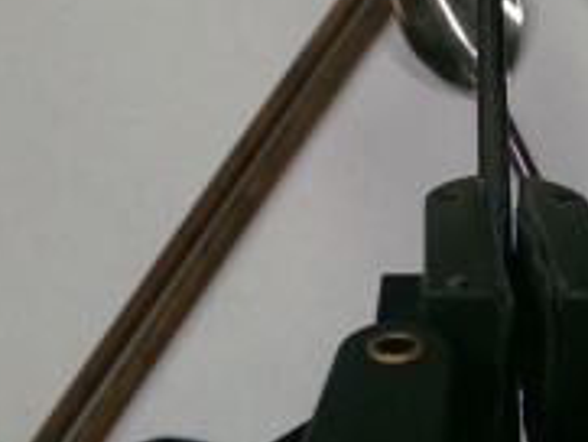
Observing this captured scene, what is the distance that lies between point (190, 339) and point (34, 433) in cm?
3.9

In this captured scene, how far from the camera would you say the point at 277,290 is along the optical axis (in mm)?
177

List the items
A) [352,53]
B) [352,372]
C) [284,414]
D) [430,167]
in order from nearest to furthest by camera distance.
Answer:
[352,372] < [284,414] < [430,167] < [352,53]

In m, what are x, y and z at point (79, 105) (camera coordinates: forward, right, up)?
(0.226, -0.063, 0.035)

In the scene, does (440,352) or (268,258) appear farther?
(268,258)

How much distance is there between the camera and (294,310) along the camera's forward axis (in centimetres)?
17.3

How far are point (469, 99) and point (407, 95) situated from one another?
1.7cm

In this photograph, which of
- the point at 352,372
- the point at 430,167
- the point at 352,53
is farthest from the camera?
the point at 352,53

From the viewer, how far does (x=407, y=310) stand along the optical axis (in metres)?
0.08

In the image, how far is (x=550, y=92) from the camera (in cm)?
18.3

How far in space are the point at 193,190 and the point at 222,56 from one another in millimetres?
48

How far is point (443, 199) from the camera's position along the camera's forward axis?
9.3cm

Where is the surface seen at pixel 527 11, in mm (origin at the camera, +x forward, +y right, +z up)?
(199, 69, 62)

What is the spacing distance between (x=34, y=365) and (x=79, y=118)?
0.07 metres

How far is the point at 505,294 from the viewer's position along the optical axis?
0.233ft

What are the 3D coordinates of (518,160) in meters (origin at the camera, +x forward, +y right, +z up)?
(0.174, 0.057, 0.015)

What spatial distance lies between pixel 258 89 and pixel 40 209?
68mm

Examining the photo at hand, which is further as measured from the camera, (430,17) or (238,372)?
(430,17)

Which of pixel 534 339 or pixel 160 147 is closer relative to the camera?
pixel 534 339

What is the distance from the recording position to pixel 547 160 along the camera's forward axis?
6.81 inches

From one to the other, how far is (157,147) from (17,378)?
68 mm

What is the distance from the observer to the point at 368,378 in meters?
0.07

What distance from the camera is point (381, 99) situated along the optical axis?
0.20 m
